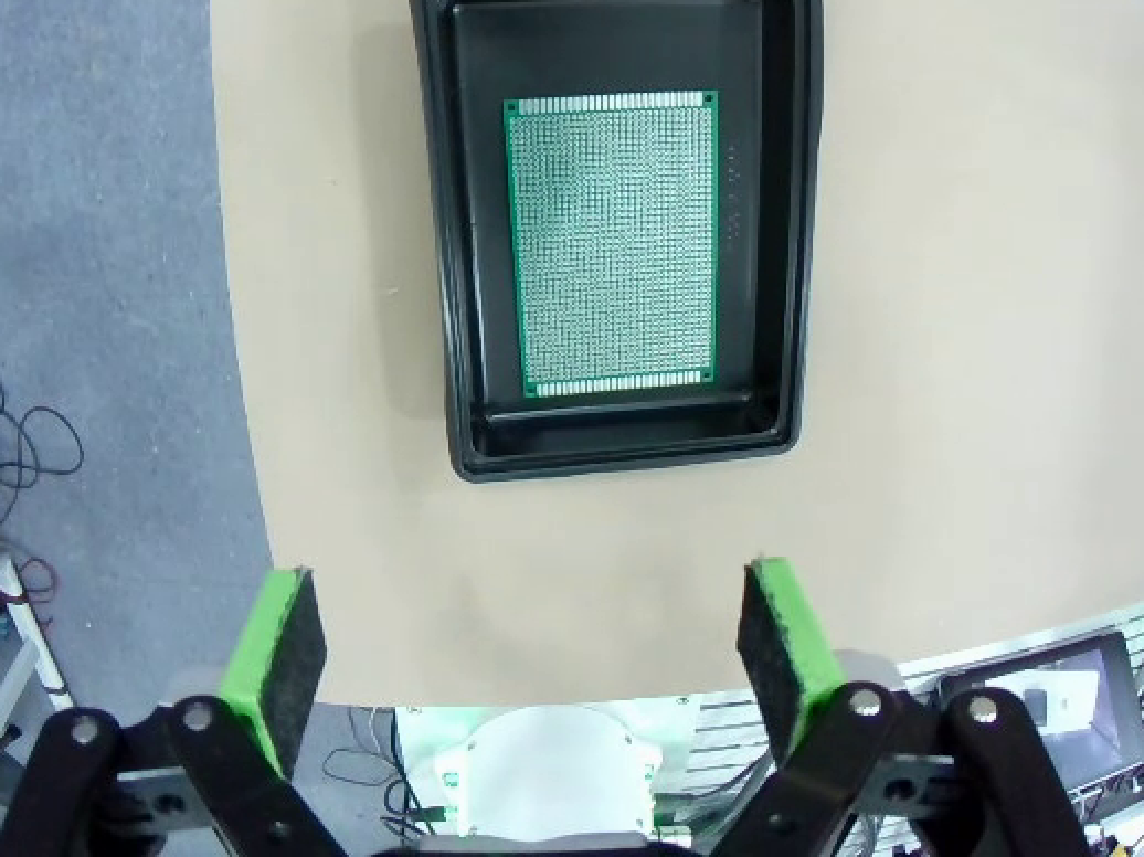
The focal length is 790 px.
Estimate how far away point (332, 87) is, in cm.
27.5
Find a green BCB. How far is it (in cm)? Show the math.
Pixel: (619, 246)
Opposite edges: (609, 93), (627, 389)
Span in the image = √((627 − 609)² + (389 − 93)²) = 297 px
True span ≈ 11.8 cm
Distance from the camera = focal length × true span / span in the image = 790 × 11.8 / 297 = 31.4 cm
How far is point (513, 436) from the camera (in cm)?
31.6
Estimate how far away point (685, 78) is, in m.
0.278
